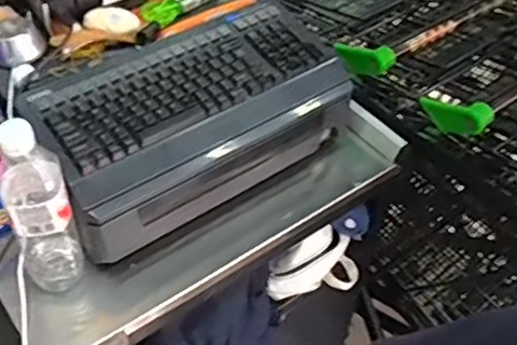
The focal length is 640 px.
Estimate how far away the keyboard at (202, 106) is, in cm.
82.1
